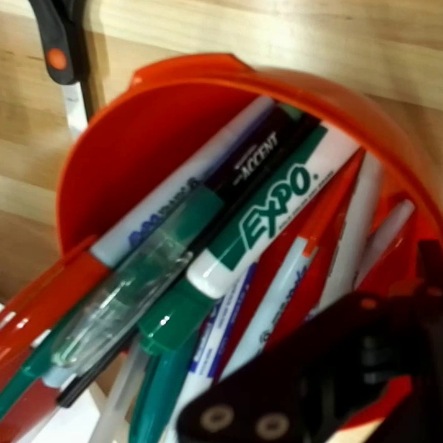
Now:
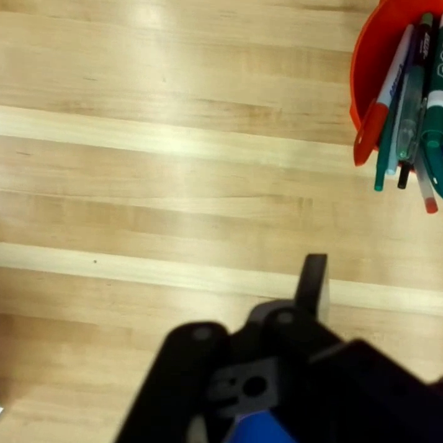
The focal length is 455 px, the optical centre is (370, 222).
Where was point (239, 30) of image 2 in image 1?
out of view
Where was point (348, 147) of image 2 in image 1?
out of view
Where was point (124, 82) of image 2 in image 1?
out of view
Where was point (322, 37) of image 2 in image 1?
out of view
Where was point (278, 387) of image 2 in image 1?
on the gripper
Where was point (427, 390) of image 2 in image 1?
on the gripper
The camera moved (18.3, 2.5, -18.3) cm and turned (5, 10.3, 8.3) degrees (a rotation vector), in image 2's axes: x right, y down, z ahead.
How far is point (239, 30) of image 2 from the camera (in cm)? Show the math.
Match in image 1: out of view, so can't triangulate
Estimated depth ≈ 37.7 cm
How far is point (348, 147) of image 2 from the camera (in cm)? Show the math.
Match in image 1: out of view, so can't triangulate
Estimated depth ≈ 40.4 cm
